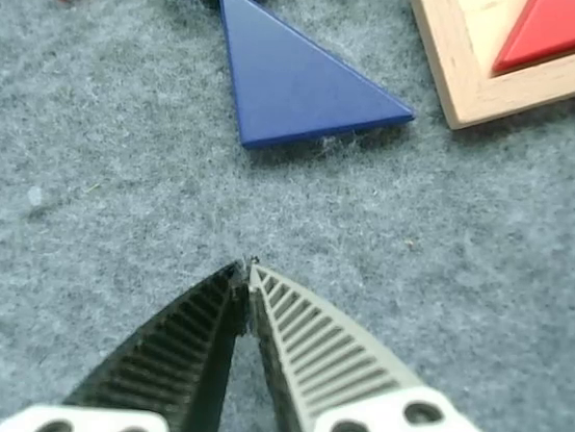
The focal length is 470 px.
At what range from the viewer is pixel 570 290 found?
0.129 meters

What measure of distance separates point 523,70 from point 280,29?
64 mm

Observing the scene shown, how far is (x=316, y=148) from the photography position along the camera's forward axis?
0.135 metres

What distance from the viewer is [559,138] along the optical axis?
0.130m

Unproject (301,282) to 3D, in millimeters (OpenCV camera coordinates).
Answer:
(4, 19, 134)

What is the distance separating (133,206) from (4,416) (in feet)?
0.239

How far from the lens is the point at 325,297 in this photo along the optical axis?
13.4cm

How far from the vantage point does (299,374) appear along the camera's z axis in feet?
0.288

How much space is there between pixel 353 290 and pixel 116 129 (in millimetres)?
84

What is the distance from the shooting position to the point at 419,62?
0.134 metres

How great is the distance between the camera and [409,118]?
0.126 m

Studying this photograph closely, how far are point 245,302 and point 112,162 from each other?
58mm

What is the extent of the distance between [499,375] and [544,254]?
0.114 ft

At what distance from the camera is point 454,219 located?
0.432 feet

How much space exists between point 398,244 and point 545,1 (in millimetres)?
73

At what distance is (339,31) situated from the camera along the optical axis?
13.5 cm

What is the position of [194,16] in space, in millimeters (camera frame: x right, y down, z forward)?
(-27, -59, 138)

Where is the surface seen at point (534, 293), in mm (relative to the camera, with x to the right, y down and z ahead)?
(67, 21, 129)
